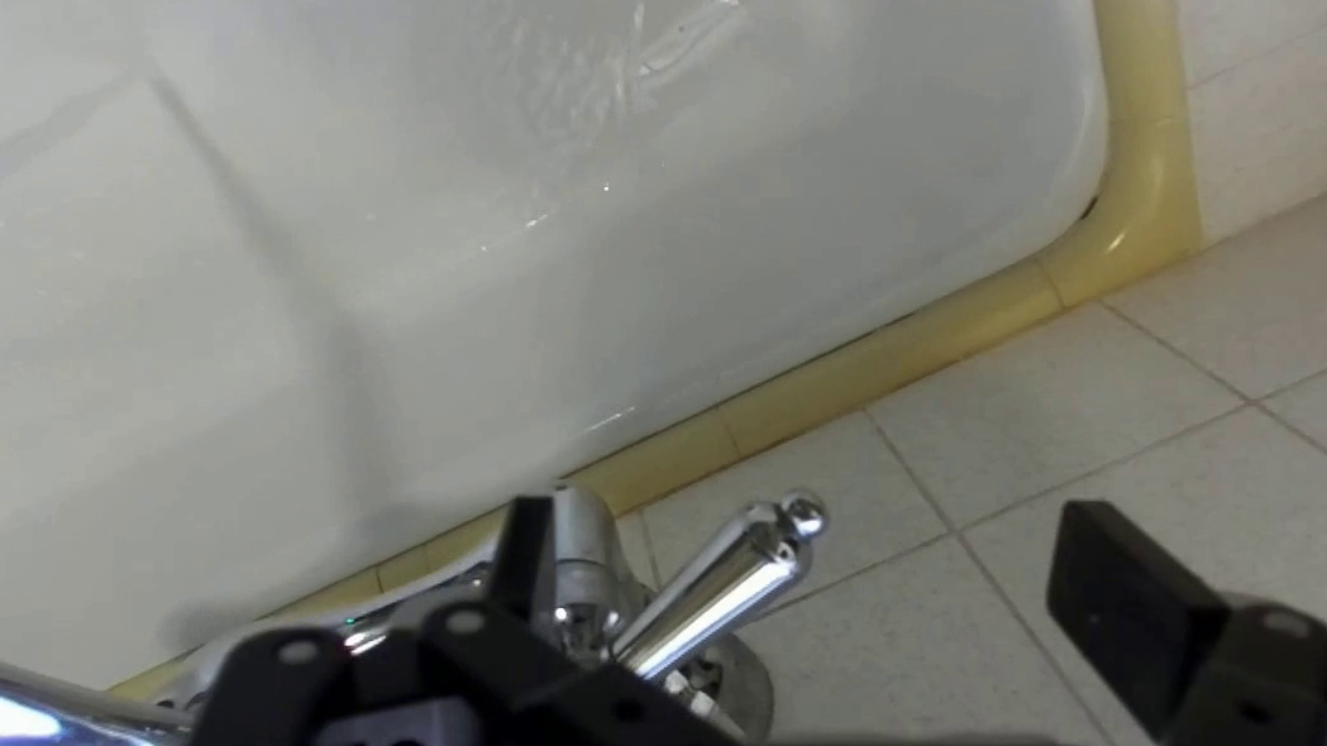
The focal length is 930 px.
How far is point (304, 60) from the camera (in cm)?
47.5
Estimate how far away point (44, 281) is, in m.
0.51
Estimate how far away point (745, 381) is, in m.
0.44
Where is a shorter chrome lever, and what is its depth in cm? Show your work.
Location: (715, 596)
Endpoints: (696, 558), (754, 616)
Size in pixels = sqrt((754 - 696)^2 + (616 - 558)^2) = 82 px
True size: about 1.8 cm
Distance from the camera = focal length * true size / size in pixels = 930 * 1.8 / 82 = 20.4 cm
